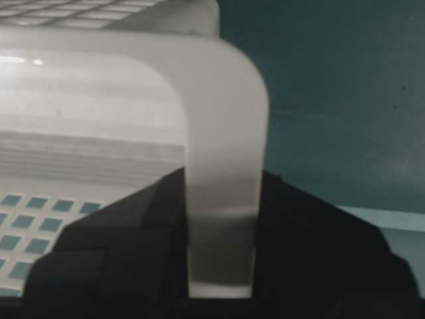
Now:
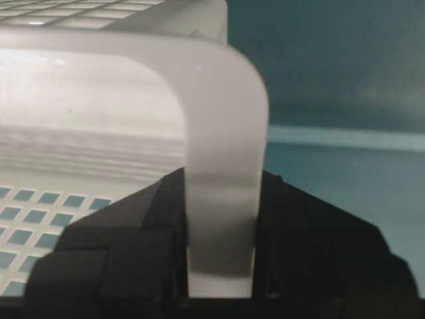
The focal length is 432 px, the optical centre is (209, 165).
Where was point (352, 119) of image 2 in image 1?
[374, 199]
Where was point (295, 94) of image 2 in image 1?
[305, 168]
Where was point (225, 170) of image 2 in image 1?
moved
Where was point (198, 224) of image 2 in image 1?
moved
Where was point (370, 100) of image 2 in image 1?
[395, 179]
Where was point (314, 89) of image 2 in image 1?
[329, 164]
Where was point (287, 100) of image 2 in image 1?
[296, 174]
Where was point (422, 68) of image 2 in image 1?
out of view
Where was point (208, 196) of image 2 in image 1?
moved
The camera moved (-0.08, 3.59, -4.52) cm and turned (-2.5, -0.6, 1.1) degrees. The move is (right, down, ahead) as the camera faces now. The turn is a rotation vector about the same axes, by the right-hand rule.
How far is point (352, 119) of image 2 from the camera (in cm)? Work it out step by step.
Same point in image 1: (374, 199)
Lens distortion: small
Corrected for the turn = (374, 199) rotated by (2.5, 0.6, -1.1) degrees = (379, 177)
Parallax in y = 177 - 119 = 58 px
Pixels from centre = 177 - 165 = 12 px
Depth = (focal length * move down - pixels from centre * move ahead) / parallax = (432 * 3.59 - 12 * (-4.52)) / 58 = (1550.88 - (-54.24)) / 58 = 1605.12 / 58 = 27.7 cm
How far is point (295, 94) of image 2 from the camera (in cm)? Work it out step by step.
Same point in image 1: (305, 168)
Lens distortion: small
Corrected for the turn = (305, 168) rotated by (2.5, 0.6, -1.1) degrees = (310, 147)
Parallax in y = 147 - 94 = 53 px
Pixels from centre = 147 - 165 = -18 px
Depth = (focal length * move down - pixels from centre * move ahead) / parallax = (432 * 3.59 - (-18) * (-4.52)) / 53 = (1550.88 - 81.36) / 53 = 1469.52 / 53 = 27.7 cm
